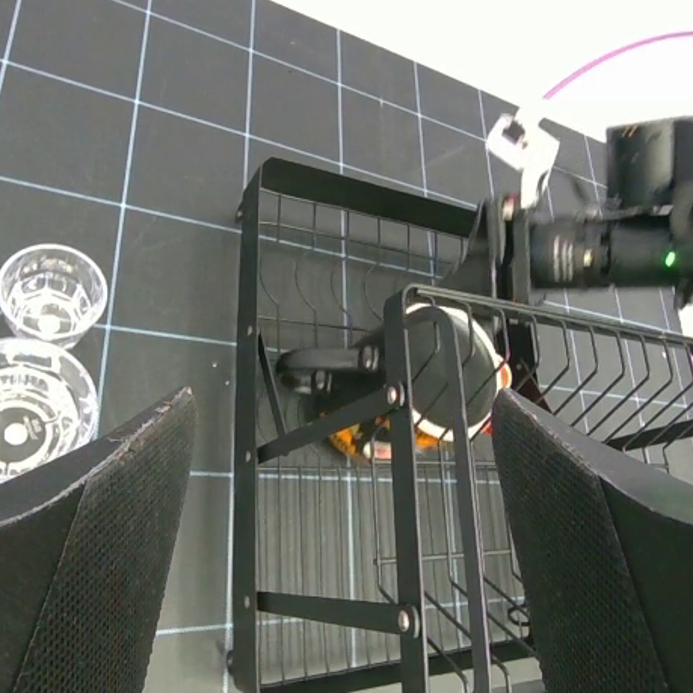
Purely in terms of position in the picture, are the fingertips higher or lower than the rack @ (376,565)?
Higher.
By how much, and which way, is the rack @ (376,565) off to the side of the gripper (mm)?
21 mm right.
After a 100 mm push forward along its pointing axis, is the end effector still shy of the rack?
No.
